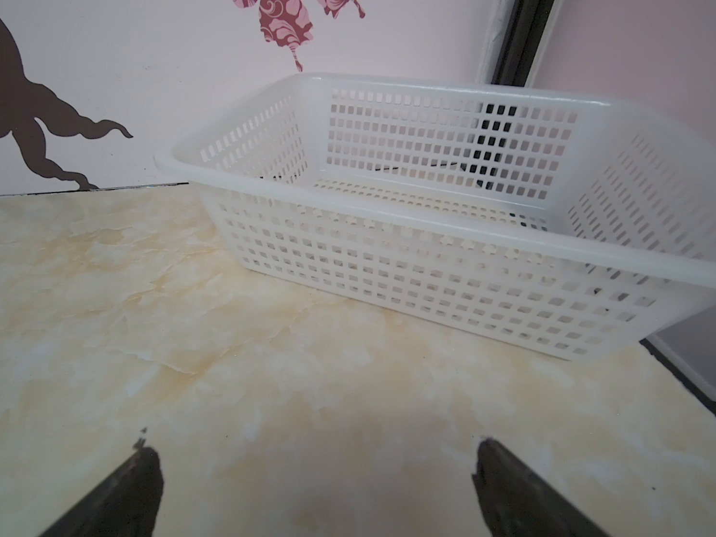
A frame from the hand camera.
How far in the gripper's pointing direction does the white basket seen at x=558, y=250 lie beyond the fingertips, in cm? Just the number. 8.4
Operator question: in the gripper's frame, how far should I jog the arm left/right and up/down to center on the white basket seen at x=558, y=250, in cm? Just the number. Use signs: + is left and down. -11.2, -3.1
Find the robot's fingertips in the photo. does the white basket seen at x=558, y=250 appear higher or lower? higher
